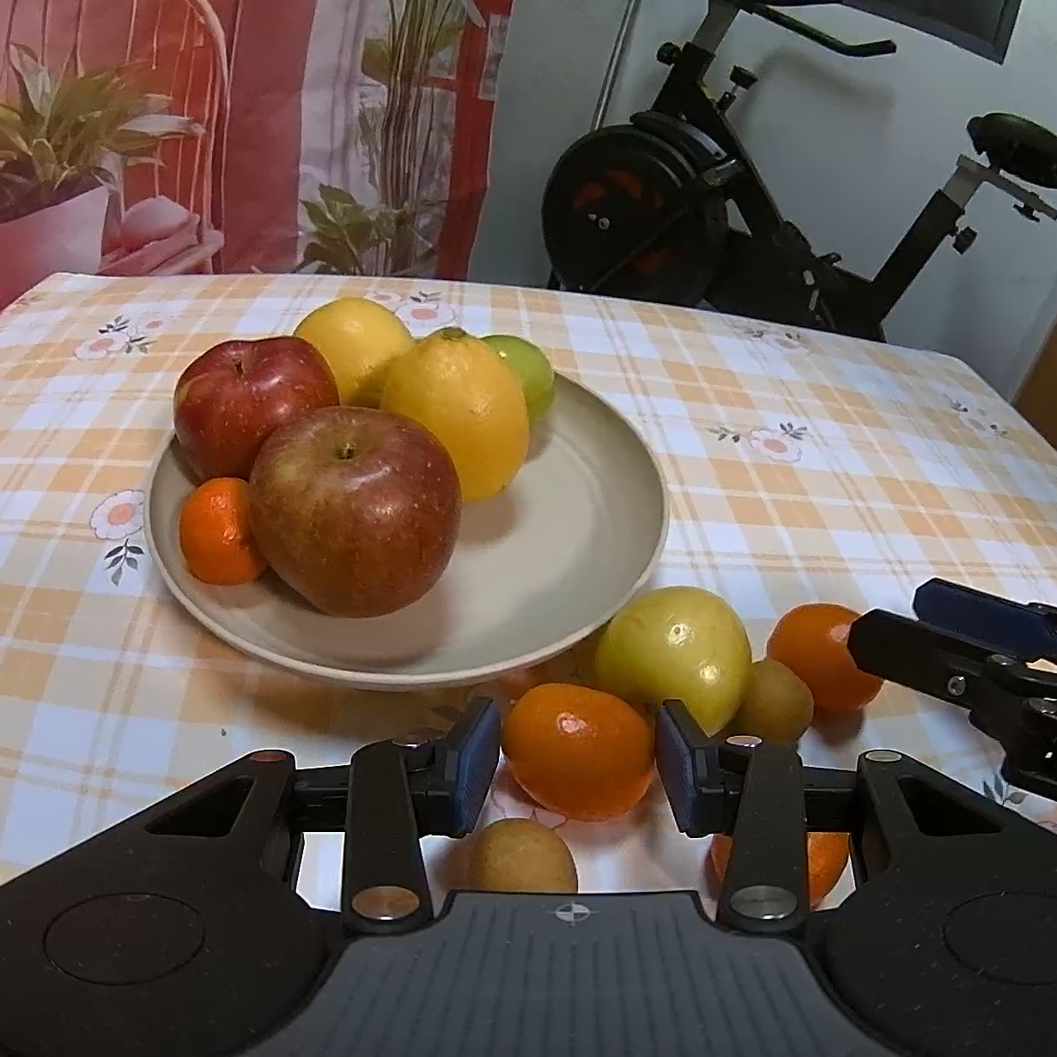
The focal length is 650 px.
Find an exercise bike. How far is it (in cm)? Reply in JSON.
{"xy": [637, 199], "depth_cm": 120.4}
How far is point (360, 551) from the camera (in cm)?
16.4
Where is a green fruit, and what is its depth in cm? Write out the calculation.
Position in the image: (675, 640)
Edges: (610, 623), (748, 679)
Span in the image = √((748 - 610)² + (679 - 623)²) = 149 px
Real span ≈ 4.3 cm
Depth = focal length × real span / span in the image = 650 × 4.3 / 149 = 18.8 cm
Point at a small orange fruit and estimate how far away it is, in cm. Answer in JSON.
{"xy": [809, 637], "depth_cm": 20.2}
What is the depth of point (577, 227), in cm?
133.9
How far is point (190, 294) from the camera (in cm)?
36.3
